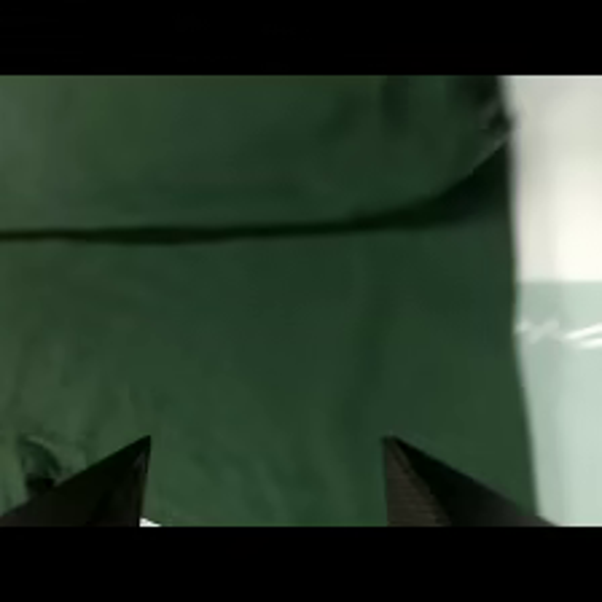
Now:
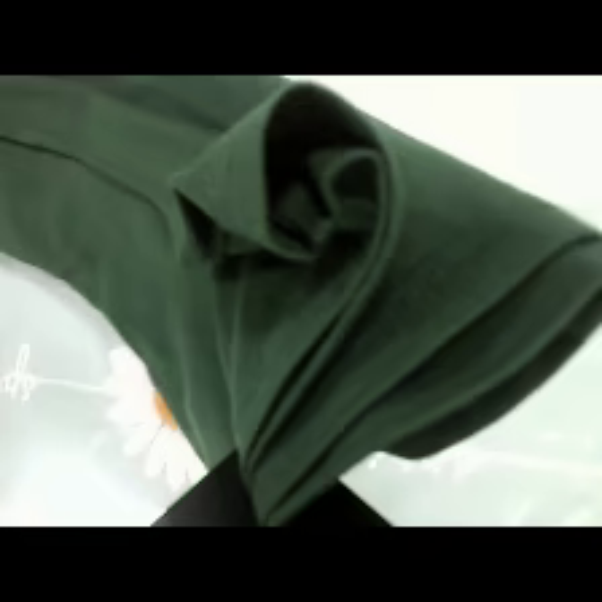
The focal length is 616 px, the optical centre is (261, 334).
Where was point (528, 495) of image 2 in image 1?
out of view
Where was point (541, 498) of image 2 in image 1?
out of view
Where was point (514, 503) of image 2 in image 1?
out of view
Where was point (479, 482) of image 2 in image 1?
out of view
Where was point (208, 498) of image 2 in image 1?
on the gripper
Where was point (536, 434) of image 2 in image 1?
out of view
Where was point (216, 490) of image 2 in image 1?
on the gripper
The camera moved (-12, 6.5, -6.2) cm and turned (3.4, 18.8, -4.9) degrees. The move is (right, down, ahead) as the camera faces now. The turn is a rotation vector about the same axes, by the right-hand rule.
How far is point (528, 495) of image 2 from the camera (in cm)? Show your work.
Match in image 1: out of view, so can't triangulate
Estimated depth: about 34.8 cm
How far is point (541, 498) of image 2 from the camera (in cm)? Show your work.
Match in image 1: out of view, so can't triangulate
Estimated depth: about 34.5 cm
